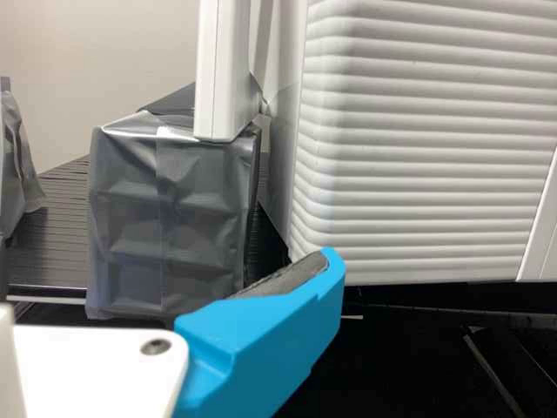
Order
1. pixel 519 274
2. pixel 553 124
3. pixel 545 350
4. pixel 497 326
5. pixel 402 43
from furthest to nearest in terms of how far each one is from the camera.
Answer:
pixel 545 350 > pixel 497 326 > pixel 519 274 > pixel 553 124 > pixel 402 43

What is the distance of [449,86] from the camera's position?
0.578ft

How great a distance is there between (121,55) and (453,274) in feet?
2.215

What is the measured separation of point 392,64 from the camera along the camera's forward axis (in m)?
0.171

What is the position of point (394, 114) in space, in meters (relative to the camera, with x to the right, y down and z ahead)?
(0.054, -0.045, 0.178)

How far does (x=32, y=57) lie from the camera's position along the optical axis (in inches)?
27.32

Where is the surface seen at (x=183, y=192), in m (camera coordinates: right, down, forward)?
(-0.052, -0.010, 0.206)

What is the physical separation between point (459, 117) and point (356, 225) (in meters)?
0.070

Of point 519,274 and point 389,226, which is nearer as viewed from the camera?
point 389,226

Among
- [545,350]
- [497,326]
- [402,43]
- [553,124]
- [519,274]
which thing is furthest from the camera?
[545,350]

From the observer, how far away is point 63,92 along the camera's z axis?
0.709 m

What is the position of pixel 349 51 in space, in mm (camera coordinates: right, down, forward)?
(31, -69, 167)

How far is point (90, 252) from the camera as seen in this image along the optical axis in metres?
0.224

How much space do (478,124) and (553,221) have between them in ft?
0.245

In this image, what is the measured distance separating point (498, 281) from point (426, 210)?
0.232 ft

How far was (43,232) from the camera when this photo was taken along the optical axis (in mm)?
345

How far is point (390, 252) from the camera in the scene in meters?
0.200

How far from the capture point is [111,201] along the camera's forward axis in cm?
21.0

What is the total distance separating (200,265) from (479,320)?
20.0 cm

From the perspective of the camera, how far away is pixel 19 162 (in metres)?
0.351

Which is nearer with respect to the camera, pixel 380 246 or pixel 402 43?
pixel 402 43

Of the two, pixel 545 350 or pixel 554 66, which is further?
pixel 545 350

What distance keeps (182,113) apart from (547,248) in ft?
0.740
